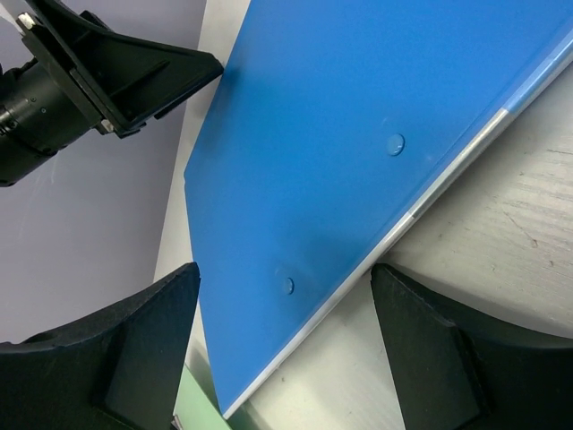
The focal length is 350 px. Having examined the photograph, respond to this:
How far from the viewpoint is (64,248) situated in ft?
1.374

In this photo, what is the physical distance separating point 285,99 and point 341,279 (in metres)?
0.114

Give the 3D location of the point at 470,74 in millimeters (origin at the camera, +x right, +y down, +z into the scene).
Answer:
(58, -46, 112)

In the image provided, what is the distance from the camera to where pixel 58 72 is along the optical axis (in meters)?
0.230

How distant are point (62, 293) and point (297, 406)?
38.2 cm

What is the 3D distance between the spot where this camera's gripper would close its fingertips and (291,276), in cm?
2.9

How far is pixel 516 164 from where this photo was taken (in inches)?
4.32

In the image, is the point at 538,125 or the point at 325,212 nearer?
the point at 538,125

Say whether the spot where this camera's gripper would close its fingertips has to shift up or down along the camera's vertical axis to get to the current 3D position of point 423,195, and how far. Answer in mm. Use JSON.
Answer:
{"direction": "up", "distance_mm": 31}

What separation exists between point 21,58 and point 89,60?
0.174 metres

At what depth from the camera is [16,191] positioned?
14.79 inches

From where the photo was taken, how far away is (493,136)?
10.5 centimetres

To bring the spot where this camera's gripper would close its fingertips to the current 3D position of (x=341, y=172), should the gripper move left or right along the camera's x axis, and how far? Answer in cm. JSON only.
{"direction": "right", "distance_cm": 2.4}

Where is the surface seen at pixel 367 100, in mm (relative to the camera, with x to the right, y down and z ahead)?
(32, -49, 148)

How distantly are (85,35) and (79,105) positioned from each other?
0.045 meters

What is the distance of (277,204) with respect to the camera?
198mm

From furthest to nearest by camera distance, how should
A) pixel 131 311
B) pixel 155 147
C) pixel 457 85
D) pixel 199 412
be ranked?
pixel 155 147
pixel 199 412
pixel 457 85
pixel 131 311

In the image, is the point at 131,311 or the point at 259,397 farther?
the point at 259,397

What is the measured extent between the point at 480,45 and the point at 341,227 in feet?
0.268

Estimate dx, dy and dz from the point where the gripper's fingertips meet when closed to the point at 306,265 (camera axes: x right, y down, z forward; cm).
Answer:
(0.9, 0.0, 2.0)

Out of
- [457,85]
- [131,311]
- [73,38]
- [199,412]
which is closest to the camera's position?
[131,311]

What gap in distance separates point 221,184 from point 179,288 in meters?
0.152

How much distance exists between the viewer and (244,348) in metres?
0.205

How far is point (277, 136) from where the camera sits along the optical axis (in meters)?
0.208

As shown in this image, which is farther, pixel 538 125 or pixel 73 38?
pixel 73 38

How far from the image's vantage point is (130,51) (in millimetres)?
240

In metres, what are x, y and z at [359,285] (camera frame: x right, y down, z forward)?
(0.031, 0.030, 0.158)
